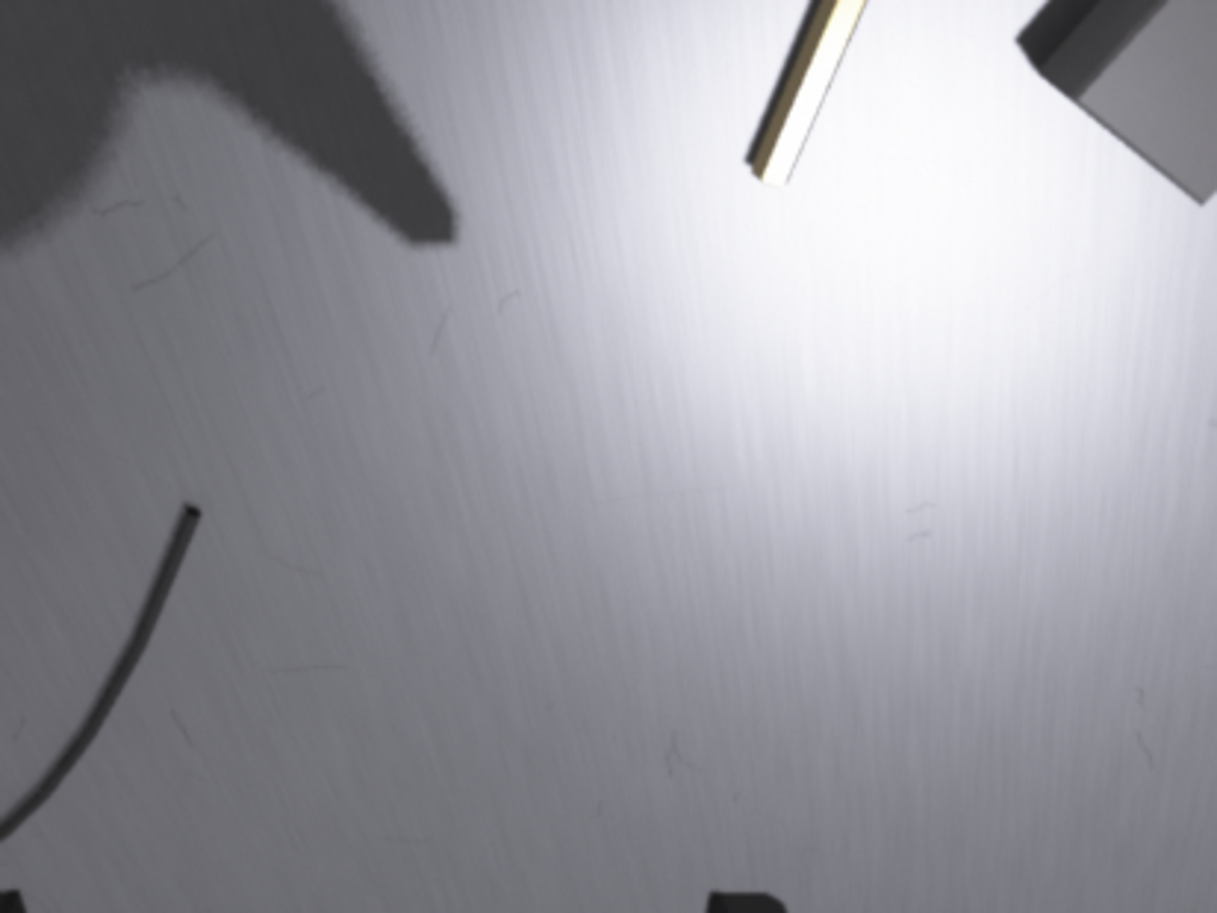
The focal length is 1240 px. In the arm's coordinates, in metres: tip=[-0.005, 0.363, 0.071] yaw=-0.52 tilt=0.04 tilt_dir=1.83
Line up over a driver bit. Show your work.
Driver bit: pixel (838, 19)
Spot straight below the gripper: (421, 413)
Error right in the picture ≈ 0.058 m
Error up in the picture ≈ 0.067 m
Picture right, in the arm's axes = (cos(yaw), sin(yaw)) = (cos(-0.52), sin(-0.52)) = (0.868, -0.497)
Picture up, in the arm's axes = (-sin(yaw), cos(yaw)) = (0.497, 0.868)
Move = error right × picture right + error up × picture up = 0.058 × (0.868, -0.497) + 0.067 × (0.497, 0.868) = (0.084, 0.029) m
Target = tip + move = (-0.005, 0.363) + (0.084, 0.029) = (0.079, 0.392) m
Length of the move = √(0.084² + 0.029²) = 0.089 m
Lined up already (within 0.02 m)? 0.089 ≥ 0.02, so no
